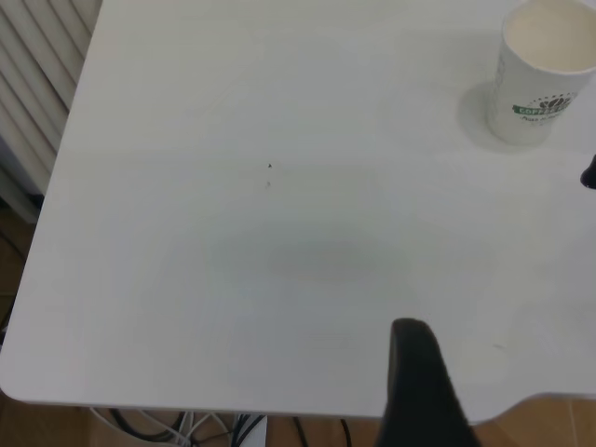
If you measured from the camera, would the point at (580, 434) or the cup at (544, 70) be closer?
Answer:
cup at (544, 70)
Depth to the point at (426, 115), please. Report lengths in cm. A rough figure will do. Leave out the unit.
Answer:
57
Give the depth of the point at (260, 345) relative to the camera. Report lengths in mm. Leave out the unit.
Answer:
469
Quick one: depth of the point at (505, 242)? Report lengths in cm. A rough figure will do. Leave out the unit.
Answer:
50
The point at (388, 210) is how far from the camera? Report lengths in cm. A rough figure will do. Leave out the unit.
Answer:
52
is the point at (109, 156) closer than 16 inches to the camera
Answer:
no
